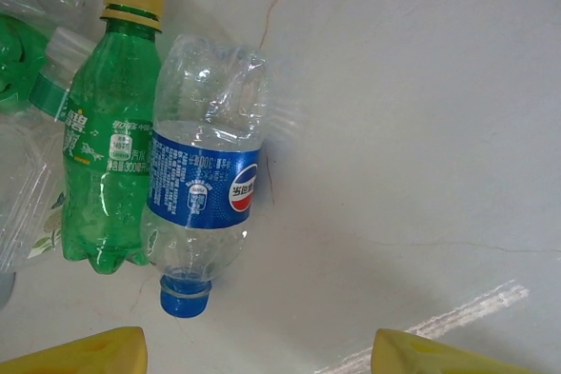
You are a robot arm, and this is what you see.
### If the blue label at <202, 188> slides left in the image, does the sideways gap between it and the green label at <102, 142> get smaller? Return JSON.
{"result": "yes"}

### Counting objects from the left edge of the photo, would the green label at <102, 142> be counted before the blue label at <202, 188>? Return JSON.
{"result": "yes"}

